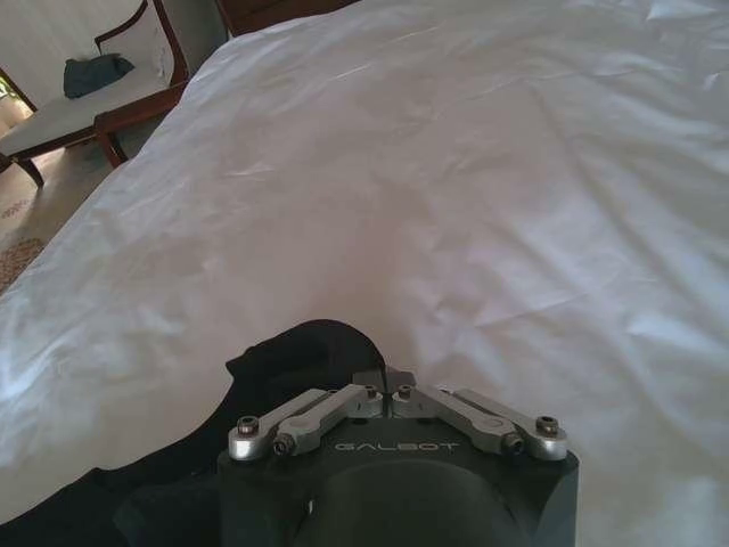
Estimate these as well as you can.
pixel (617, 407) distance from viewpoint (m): 0.268
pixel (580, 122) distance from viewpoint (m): 0.460
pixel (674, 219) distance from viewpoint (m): 0.345
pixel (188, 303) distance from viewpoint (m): 0.479
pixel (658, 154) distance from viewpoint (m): 0.402
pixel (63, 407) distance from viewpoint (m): 0.427
